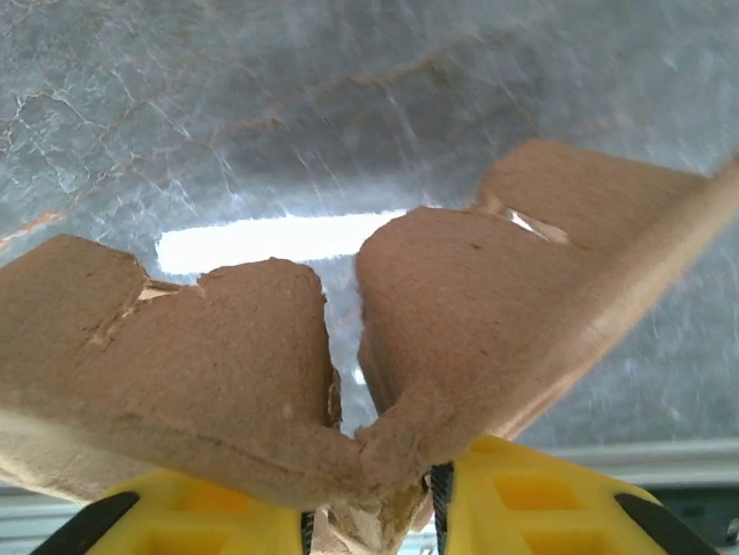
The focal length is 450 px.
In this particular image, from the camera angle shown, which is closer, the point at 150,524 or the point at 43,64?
the point at 150,524

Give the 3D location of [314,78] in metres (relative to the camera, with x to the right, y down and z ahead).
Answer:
(-0.022, -0.073, 0.168)

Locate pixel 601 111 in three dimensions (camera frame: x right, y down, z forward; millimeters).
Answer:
(87, -62, 172)

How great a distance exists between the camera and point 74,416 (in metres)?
0.067

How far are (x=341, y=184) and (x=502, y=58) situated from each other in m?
0.078

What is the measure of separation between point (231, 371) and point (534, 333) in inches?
1.97

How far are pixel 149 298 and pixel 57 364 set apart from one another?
19 mm

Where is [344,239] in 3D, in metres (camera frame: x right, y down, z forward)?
(-0.013, -0.015, 0.206)

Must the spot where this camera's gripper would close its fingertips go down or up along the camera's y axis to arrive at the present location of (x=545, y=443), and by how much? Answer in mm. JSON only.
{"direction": "down", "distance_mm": 72}

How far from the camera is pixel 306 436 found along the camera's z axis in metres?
0.070

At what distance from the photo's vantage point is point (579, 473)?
6.8 centimetres

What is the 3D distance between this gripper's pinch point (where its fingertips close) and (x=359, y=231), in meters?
0.123

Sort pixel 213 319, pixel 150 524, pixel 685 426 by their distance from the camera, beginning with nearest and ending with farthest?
1. pixel 150 524
2. pixel 213 319
3. pixel 685 426

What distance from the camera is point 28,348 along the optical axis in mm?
69

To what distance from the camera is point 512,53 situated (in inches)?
6.35

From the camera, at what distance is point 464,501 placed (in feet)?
0.214

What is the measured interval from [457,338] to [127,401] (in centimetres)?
5.3

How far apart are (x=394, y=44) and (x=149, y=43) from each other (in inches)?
3.50

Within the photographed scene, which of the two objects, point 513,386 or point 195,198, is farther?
point 195,198

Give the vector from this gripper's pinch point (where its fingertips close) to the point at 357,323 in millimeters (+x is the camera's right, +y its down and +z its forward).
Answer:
(-9, -10, 139)

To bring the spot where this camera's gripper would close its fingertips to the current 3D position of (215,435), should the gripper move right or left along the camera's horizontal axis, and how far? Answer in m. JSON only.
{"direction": "left", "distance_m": 0.024}

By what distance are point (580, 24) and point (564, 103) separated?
0.026 meters

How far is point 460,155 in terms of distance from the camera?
0.599ft

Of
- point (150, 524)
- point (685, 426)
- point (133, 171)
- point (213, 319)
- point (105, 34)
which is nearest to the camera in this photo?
point (150, 524)

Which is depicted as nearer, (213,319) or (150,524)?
(150,524)

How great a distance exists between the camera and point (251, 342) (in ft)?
0.255

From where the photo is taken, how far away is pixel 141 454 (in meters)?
0.068
